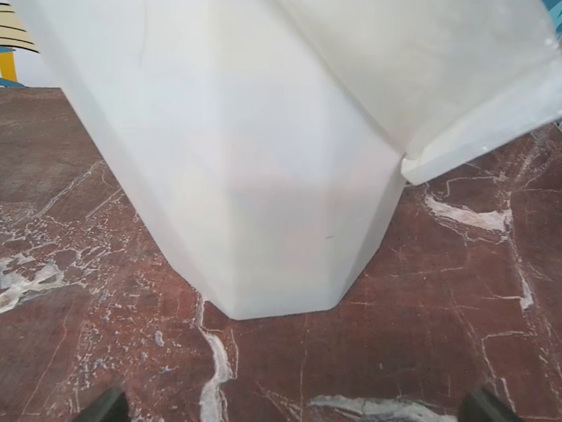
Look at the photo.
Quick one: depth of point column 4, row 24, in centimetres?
Looks like 41 cm.
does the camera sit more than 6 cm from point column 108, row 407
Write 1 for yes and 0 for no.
1
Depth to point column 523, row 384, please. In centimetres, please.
Somewhere near 18 cm.
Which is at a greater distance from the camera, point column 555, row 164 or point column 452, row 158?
Probably point column 555, row 164.
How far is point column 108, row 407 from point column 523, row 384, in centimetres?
That's roughly 20 cm.
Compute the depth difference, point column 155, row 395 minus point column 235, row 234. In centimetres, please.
Point column 155, row 395 sits 4 cm further back.
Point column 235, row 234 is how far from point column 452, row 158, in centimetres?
Straight line: 9 cm.
